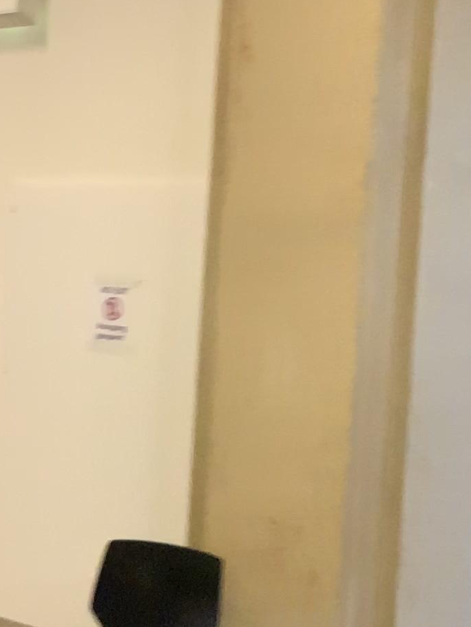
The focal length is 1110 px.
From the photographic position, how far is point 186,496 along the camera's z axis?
466cm

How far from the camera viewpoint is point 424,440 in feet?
11.7

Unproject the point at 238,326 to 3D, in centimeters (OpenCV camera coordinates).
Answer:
(1, 4, 355)

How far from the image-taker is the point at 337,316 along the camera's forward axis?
11.1 ft

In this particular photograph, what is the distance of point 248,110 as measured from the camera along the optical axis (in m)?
3.56

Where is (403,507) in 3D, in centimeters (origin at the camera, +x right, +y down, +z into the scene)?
(54, 63, 355)

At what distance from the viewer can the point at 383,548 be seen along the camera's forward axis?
346 centimetres

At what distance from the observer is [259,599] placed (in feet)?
11.5

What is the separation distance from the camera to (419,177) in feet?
11.3

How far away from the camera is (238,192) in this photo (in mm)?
3562

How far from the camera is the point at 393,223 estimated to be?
3.37 meters

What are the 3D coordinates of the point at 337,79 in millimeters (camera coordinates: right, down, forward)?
(310, -717, 3390)
